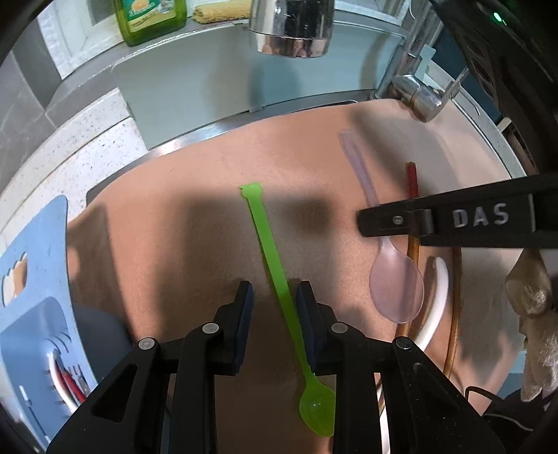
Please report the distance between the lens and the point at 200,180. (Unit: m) 0.152 meters.
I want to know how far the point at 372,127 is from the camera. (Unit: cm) 17.8 centimeters.
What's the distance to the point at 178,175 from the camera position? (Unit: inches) 6.0 inches.
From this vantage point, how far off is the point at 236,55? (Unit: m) 0.147 meters.
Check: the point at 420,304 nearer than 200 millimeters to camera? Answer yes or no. Yes.
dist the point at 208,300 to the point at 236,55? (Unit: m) 0.206 meters.
